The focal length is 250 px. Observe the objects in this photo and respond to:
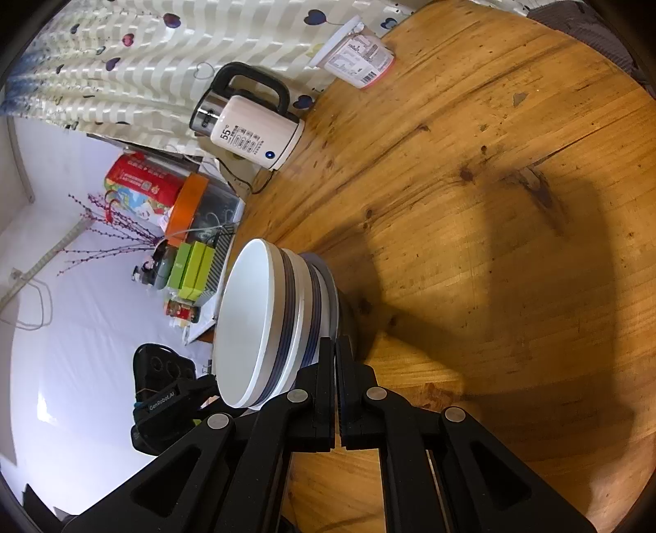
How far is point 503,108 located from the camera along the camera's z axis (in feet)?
0.367

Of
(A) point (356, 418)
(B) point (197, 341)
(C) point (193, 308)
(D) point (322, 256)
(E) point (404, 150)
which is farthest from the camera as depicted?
(B) point (197, 341)

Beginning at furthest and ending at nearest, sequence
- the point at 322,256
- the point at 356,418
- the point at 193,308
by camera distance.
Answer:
1. the point at 193,308
2. the point at 322,256
3. the point at 356,418

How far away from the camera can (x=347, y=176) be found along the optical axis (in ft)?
0.840

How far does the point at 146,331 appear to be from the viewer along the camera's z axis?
3.443 ft

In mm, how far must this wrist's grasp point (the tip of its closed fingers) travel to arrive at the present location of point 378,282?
66

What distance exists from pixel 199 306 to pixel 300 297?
0.912 metres

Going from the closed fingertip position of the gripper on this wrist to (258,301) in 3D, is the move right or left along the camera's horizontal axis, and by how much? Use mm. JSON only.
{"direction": "left", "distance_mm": 50}

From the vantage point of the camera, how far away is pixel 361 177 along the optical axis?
0.233 meters

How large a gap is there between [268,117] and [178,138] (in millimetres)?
330

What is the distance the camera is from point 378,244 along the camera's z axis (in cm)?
18.5

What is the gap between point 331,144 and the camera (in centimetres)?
32.4

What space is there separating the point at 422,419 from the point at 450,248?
0.099 metres

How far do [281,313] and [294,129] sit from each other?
0.494 metres

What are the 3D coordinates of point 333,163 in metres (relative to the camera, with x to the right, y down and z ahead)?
(0.008, -0.144, 0.294)

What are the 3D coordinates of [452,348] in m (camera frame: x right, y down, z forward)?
(0.063, 0.036, 0.114)

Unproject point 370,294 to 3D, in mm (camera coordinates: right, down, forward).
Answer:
(30, 12, 176)

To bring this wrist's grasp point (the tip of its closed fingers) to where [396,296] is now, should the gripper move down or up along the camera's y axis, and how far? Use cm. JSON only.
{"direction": "up", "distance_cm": 2.5}

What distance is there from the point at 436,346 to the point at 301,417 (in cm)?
8.4

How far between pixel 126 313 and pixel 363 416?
1.410 meters

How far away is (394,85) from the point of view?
9.32 inches

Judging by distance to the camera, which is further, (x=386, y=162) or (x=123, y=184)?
(x=123, y=184)

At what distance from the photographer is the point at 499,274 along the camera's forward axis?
104mm

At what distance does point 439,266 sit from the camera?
13.6 cm

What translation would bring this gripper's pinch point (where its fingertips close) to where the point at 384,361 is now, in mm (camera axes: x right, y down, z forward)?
(34, 15, 18)

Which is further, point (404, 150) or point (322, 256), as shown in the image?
point (322, 256)

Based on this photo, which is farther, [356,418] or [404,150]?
[404,150]
